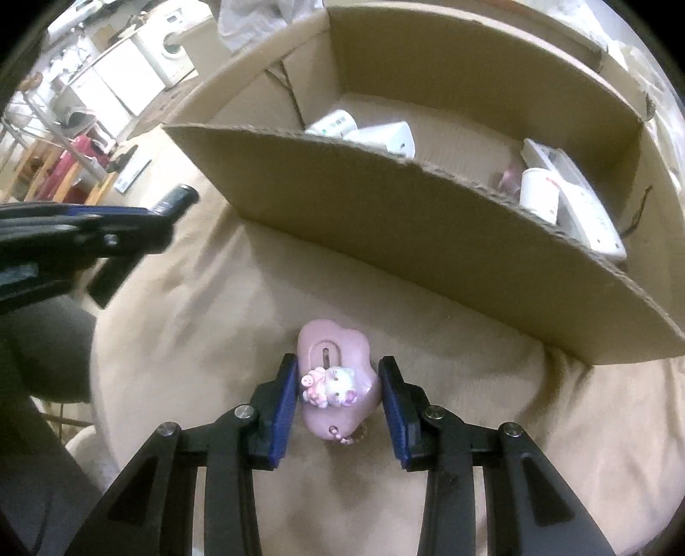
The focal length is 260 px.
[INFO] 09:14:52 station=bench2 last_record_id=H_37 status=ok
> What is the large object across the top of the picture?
It is an open cardboard box with a few white items inside.
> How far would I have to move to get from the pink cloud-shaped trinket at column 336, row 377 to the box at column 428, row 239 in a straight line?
approximately 6.5cm
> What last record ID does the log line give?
The last record ID in the log line is H_37.
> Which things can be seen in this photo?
Cardboard box, pink trinket, white items, gripper jaws, beige cloth
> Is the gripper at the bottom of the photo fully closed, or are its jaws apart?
Jaws apart
